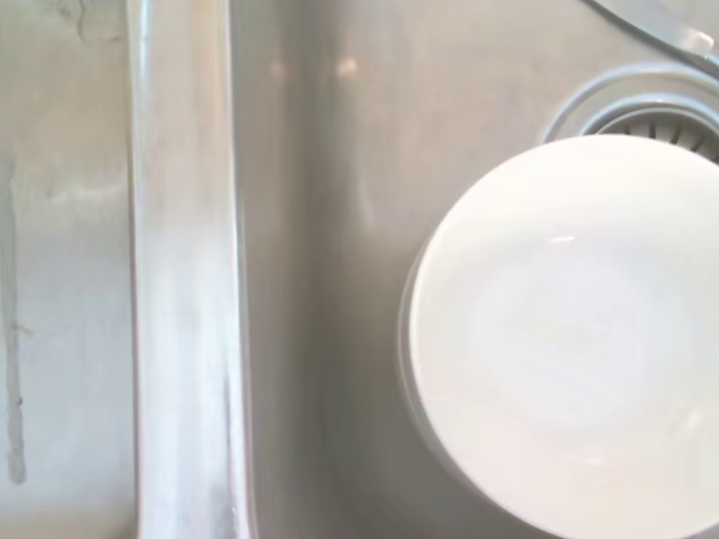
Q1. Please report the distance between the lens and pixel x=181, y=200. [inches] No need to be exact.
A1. 9 inches

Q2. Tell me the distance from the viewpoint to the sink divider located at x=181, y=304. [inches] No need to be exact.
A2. 9 inches

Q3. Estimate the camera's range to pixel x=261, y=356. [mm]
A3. 246 millimeters

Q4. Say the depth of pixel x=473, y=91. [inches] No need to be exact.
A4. 17 inches

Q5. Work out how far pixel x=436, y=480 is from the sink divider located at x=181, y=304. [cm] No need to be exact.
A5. 24 centimeters

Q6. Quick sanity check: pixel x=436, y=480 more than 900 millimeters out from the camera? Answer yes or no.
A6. No

